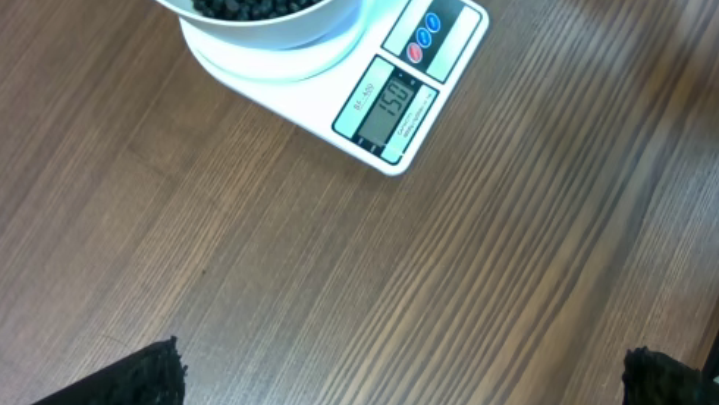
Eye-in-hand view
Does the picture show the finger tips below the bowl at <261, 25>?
Yes.

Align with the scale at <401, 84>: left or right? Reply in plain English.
With respect to the fingers, the scale at <401, 84> is located on the left.

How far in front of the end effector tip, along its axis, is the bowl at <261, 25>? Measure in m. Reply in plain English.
The forward offset of the bowl at <261, 25> from the gripper's fingertips along the approach axis is 0.212 m.

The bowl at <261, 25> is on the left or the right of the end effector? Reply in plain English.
In the photo, the bowl at <261, 25> is found to the left of the gripper.

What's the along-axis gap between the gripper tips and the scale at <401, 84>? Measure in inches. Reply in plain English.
The approach depth from the fingertips to the scale at <401, 84> is about 11.2 in.

